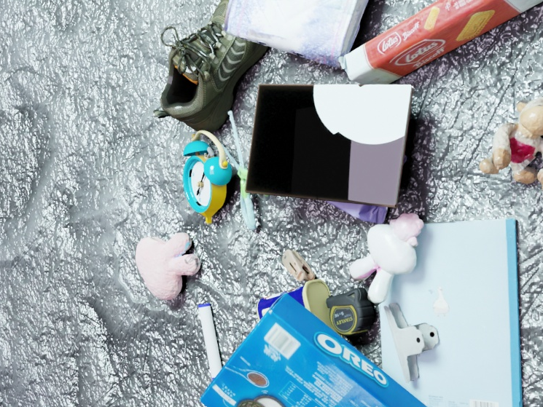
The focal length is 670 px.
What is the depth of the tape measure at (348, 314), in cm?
87.8
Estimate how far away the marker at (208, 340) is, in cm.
103.7
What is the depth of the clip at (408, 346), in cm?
83.0
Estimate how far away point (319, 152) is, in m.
0.816
